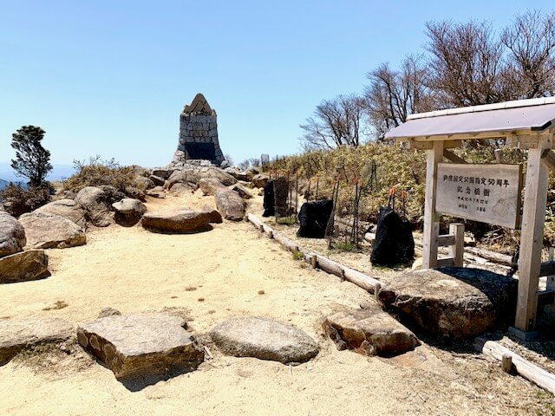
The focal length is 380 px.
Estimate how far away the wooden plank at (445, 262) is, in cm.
500.4
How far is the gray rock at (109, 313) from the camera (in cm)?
429.3
